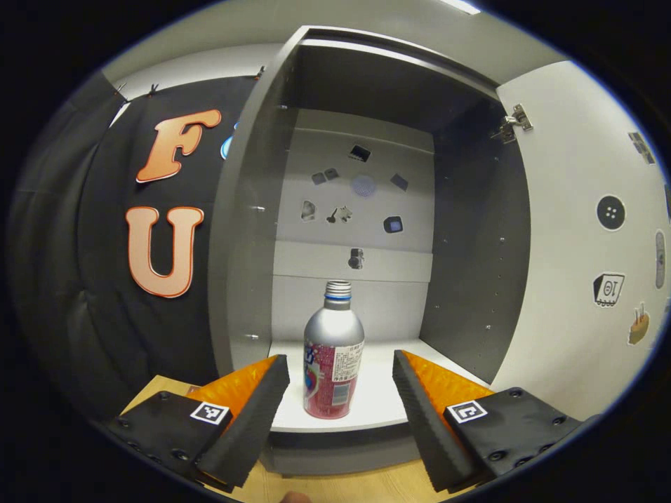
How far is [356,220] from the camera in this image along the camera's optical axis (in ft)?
1.593

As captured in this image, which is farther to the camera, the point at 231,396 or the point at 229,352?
the point at 229,352

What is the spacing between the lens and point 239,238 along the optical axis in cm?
18.0

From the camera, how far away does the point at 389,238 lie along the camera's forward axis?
49.6cm

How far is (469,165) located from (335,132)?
0.319 m

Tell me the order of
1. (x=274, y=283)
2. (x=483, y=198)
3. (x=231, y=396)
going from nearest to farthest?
(x=231, y=396)
(x=483, y=198)
(x=274, y=283)

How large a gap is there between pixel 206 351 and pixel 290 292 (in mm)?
440

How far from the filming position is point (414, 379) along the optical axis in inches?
3.96

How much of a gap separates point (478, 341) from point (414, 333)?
0.724 feet

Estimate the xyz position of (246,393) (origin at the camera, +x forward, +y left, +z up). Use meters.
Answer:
(0.088, 0.047, -0.084)

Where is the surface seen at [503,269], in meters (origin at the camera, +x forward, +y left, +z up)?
(0.281, -0.265, -0.031)

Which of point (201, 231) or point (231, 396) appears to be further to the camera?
point (201, 231)

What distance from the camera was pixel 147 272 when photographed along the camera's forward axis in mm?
532

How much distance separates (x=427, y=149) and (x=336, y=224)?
34.4 cm

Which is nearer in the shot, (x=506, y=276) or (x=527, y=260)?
(x=527, y=260)

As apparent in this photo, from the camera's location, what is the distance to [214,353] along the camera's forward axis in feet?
0.488

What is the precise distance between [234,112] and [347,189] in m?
0.554

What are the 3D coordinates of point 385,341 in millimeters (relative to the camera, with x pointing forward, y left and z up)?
(485, -119, -245)

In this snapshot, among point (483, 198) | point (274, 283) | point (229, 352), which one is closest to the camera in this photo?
point (229, 352)

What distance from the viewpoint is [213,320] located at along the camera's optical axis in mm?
149

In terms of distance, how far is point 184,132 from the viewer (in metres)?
0.538

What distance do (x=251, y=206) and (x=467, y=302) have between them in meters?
0.401

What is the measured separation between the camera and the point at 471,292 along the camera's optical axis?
35.6 centimetres
